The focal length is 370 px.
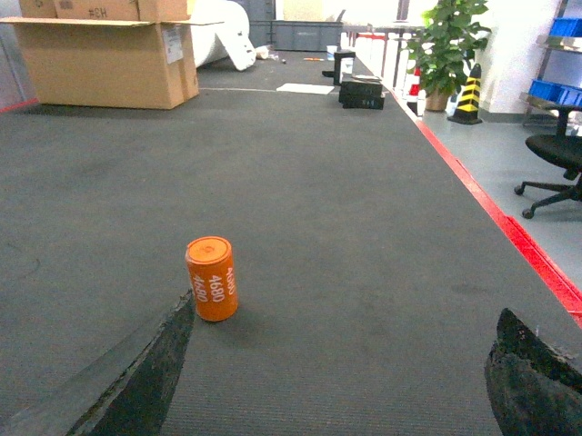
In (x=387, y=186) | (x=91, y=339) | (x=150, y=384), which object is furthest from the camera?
(x=387, y=186)

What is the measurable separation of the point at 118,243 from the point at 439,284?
432 mm

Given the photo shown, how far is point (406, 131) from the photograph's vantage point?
101.2 centimetres

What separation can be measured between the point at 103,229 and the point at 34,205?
167mm

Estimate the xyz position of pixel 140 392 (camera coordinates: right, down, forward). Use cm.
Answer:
(-3.2, 3.4, 7.4)

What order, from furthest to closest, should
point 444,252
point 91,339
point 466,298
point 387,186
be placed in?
point 387,186 > point 444,252 > point 466,298 > point 91,339

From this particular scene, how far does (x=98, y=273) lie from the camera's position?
0.452 meters

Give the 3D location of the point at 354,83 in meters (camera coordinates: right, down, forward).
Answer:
(0.181, -0.460, 1.172)

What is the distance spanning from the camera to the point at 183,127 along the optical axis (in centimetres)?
100.3

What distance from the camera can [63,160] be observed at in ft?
2.566

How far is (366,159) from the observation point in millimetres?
828

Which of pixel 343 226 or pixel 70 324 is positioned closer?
pixel 70 324

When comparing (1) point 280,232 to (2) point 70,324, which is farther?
(1) point 280,232

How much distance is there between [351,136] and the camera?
0.962 meters

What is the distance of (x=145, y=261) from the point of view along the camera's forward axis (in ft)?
1.565

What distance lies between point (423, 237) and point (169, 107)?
3.081ft

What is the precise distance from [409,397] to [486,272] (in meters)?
0.233

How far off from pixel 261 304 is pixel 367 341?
0.122 metres

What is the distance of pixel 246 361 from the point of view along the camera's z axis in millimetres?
347

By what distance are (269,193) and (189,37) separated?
0.901 metres

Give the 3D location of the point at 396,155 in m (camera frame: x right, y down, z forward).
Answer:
(0.228, -0.164, 0.850)

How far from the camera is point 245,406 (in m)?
0.309

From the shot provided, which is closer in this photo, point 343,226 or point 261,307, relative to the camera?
point 261,307
